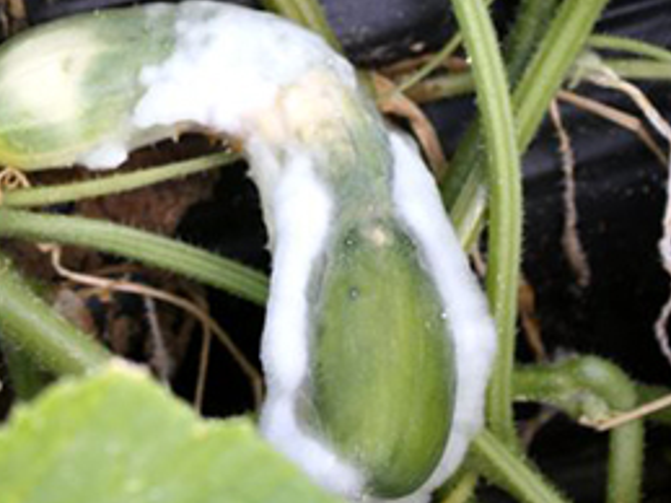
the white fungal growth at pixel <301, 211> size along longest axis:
11 cm
